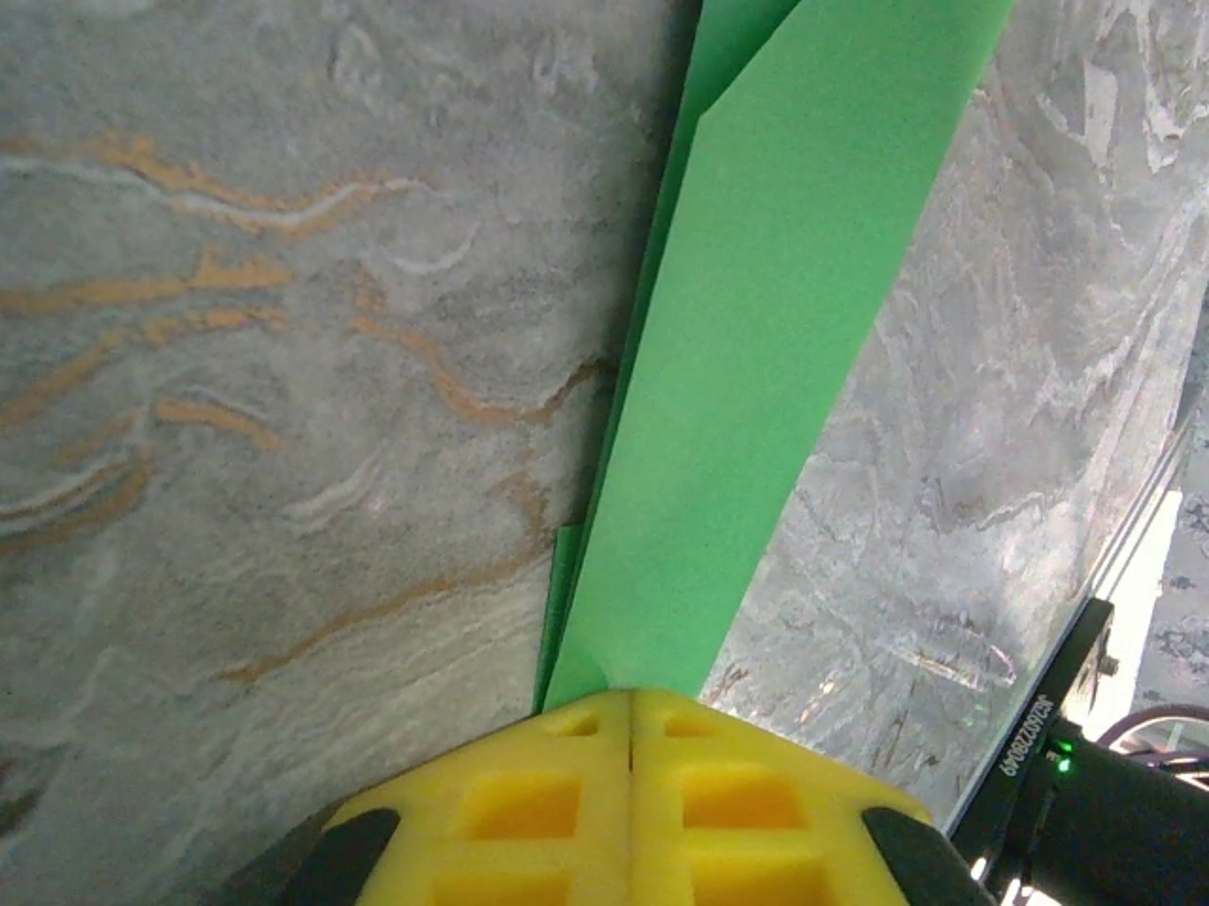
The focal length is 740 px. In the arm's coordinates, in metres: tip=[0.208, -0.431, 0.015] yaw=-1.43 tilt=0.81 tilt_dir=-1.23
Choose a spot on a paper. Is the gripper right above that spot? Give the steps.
Paper: pixel (794, 340)
Spot straight below the gripper: (612, 725)
Gap right in the picture ~ 0.029 m
Gap up in the picture ~ 0.046 m
Picture right, in the arm's axes = (cos(yaw), sin(yaw)) = (cos(-1.43), sin(-1.43)) = (0.140, -0.990)
Picture up, in the arm's axes = (-sin(yaw), cos(yaw)) = (0.990, 0.140)
Move = gap right * picture right + gap up * picture up = 0.029 * (0.140, -0.990) + 0.046 * (0.990, 0.140) = (0.050, -0.022) m
New position = tip + move = (0.208, -0.431) + (0.050, -0.022) = (0.258, -0.453) m
Distance to move = sqrt(0.050**2 + (-0.022)**2) = 0.055 m
Lined up (within 0.02 m)? 0.055 >= 0.02, so no
